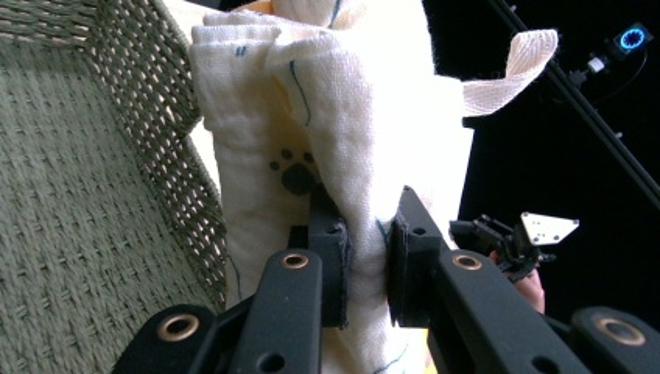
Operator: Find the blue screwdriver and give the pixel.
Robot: Not found
